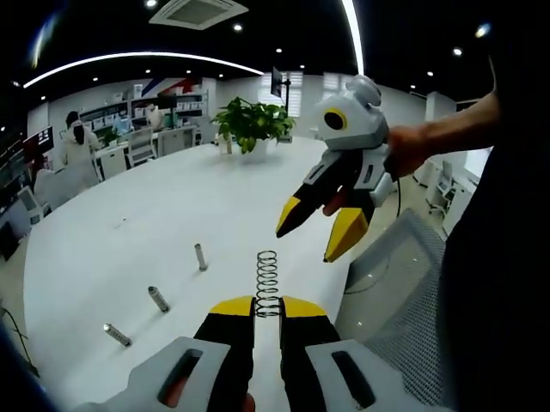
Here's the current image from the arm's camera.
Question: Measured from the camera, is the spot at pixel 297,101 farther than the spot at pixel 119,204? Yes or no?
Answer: Yes.

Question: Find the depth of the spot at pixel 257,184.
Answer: I'd say 65.6 centimetres.

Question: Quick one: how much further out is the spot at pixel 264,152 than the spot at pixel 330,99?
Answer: Depth difference is 71.1 centimetres.

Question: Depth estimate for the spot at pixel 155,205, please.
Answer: Around 49.3 centimetres.

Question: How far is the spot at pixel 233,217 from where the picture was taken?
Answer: About 46.1 centimetres from the camera.

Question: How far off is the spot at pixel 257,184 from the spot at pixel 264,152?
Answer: Somewhere around 29.2 centimetres.

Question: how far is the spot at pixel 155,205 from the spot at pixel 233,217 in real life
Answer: Best guess: 27.1 centimetres.

